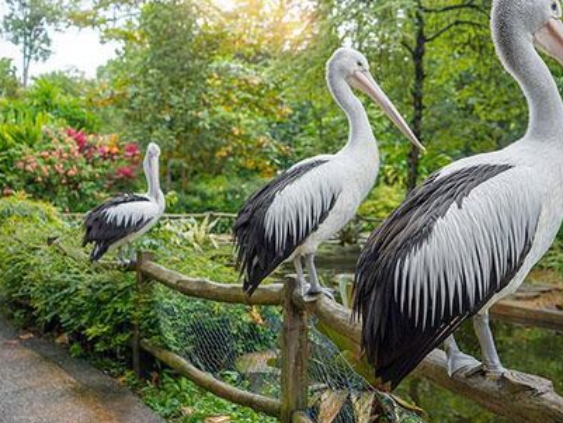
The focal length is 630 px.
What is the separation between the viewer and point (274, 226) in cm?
297

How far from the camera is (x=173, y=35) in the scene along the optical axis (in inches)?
505

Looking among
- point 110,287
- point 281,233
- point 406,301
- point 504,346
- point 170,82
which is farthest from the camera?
point 170,82

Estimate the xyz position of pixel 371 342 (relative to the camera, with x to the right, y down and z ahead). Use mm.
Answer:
(242, 352, 1672)

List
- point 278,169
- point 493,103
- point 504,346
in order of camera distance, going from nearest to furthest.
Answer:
1. point 504,346
2. point 493,103
3. point 278,169

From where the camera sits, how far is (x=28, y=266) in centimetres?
596

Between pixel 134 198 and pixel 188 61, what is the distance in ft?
26.2

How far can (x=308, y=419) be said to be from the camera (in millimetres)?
2822

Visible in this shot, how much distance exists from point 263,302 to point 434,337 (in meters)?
1.56

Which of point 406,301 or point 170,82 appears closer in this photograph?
point 406,301

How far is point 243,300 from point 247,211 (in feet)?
1.50

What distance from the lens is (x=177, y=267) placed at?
4862 millimetres

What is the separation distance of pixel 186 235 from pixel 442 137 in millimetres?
4299

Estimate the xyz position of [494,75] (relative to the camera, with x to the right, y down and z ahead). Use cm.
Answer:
(313, -200, 905)

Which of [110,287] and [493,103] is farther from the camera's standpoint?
[493,103]

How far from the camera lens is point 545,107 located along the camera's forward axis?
165 centimetres

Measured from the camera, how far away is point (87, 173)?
1323 cm

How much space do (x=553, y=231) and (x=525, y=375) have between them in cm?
40

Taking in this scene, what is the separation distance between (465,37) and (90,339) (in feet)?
23.8

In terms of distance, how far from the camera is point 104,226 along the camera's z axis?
16.9 ft

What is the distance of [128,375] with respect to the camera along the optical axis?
454cm

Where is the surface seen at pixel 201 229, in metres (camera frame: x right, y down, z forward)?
(-1.00, 0.23, 7.98)

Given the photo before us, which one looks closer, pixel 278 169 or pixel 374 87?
pixel 374 87
